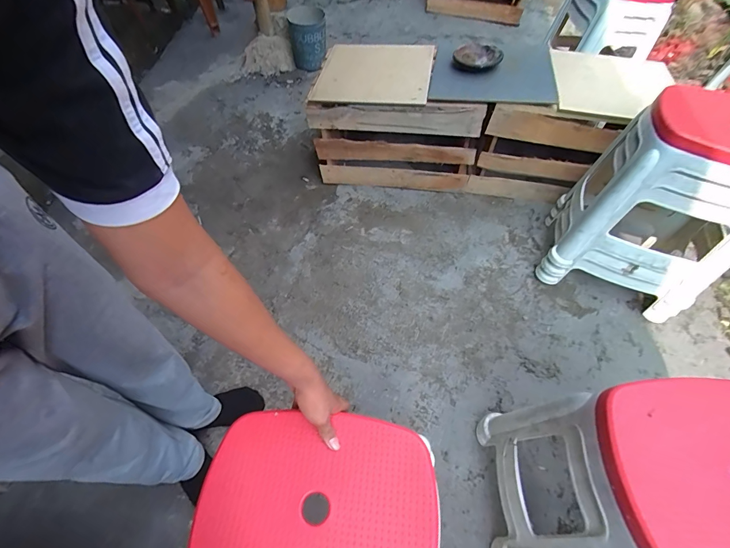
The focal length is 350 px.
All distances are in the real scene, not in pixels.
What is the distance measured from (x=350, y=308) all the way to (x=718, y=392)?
0.841 m

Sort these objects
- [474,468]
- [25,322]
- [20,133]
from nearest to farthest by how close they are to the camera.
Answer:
1. [20,133]
2. [25,322]
3. [474,468]

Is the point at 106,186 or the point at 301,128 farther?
the point at 301,128

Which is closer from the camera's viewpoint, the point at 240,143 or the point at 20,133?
the point at 20,133

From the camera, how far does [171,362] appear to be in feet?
2.393

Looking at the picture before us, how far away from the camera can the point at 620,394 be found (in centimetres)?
49.7

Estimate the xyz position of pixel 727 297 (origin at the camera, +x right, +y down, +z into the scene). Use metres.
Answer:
(1.125, 0.074, 1.082)

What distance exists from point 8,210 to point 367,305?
0.853 meters

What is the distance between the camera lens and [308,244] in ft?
4.278

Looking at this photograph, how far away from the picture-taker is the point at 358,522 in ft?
1.550

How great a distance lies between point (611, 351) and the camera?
1.010 metres

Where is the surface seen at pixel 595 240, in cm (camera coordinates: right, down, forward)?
(63.1, -9.2, 95.5)

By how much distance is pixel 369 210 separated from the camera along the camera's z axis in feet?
4.422

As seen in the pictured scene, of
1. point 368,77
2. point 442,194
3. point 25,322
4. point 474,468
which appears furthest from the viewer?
point 442,194

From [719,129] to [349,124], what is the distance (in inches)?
36.75

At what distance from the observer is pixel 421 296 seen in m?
1.140

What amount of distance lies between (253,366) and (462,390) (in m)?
0.619

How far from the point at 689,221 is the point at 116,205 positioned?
1.402m

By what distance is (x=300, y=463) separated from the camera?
516mm

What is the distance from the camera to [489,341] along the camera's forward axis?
3.436ft

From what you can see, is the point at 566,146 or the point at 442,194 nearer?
the point at 566,146

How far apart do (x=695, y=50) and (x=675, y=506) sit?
2.301 metres

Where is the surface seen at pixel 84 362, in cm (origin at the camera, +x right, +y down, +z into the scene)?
(-44.8, 14.2, 55.8)
